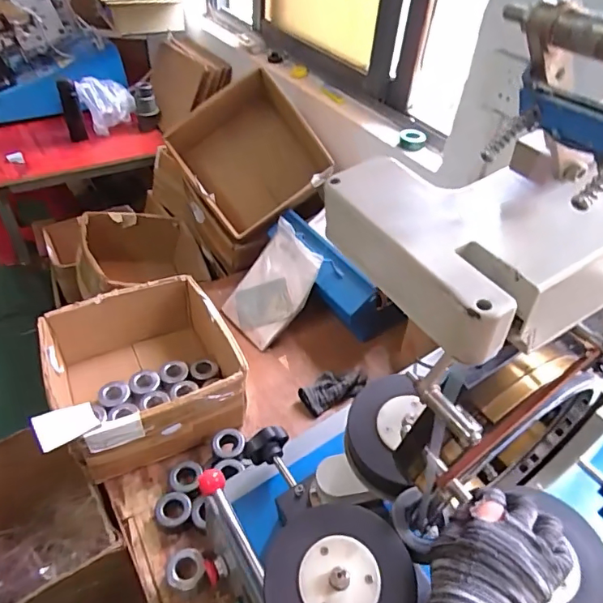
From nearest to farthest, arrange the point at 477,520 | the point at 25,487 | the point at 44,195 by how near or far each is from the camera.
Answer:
the point at 477,520 → the point at 25,487 → the point at 44,195

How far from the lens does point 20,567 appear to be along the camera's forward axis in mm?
961

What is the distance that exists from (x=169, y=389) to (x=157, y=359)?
0.14 meters

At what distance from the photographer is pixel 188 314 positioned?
3.638 ft

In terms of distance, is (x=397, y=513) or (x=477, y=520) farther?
(x=397, y=513)

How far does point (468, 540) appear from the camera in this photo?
0.39 metres

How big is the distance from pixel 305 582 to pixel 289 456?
315 millimetres

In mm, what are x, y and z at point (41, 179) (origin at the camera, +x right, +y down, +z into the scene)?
(-870, -409, 1609)

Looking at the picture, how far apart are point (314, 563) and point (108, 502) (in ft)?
1.88

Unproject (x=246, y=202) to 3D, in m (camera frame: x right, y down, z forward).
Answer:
(-0.168, -0.304, 1.471)

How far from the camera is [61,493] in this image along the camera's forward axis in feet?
3.54

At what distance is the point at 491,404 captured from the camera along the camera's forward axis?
1.399 feet

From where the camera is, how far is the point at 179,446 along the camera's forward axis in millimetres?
913

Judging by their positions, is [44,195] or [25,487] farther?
[44,195]

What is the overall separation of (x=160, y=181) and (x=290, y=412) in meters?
1.10

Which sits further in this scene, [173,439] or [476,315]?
[173,439]

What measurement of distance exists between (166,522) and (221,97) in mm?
957

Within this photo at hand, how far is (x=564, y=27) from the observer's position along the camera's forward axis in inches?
5.45

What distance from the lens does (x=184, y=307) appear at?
1.10 m

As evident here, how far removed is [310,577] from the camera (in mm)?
425

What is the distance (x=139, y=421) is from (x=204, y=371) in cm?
26.1

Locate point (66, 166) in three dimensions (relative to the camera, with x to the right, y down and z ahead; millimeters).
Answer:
(-812, -465, 1656)

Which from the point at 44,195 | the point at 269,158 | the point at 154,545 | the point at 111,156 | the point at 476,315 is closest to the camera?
the point at 476,315
